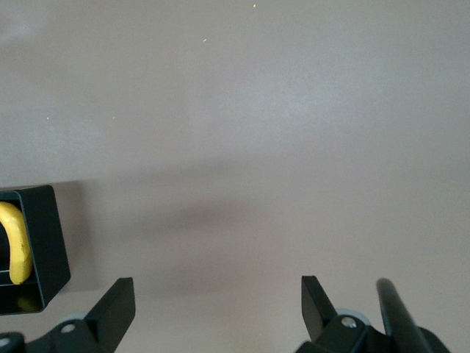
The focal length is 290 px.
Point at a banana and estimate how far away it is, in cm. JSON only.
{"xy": [16, 250], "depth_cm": 54.0}
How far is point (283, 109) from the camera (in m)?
0.562
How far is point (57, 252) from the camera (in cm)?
58.8
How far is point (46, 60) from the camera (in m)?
0.560
